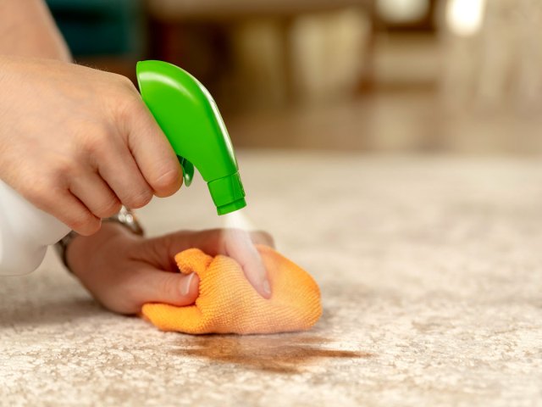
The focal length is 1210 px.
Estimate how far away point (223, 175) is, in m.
0.800
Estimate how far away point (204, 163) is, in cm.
79.7
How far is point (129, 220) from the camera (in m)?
0.975
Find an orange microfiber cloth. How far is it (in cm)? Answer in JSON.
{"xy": [240, 298], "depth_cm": 84.7}
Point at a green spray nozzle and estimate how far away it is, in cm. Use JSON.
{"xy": [192, 131], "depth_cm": 79.2}
